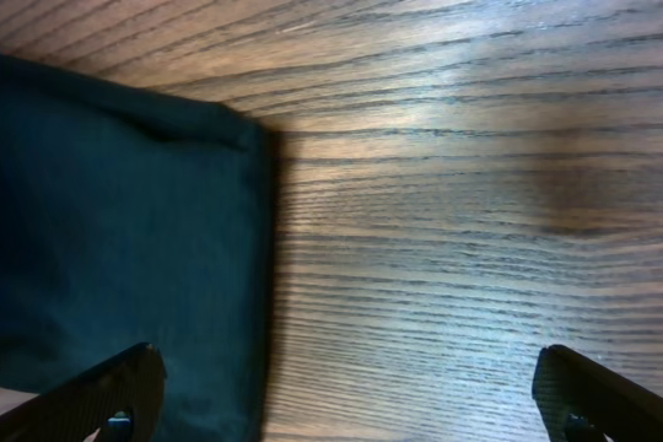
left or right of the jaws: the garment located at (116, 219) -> Left
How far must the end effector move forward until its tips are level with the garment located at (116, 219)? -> Roughly 8.7 centimetres
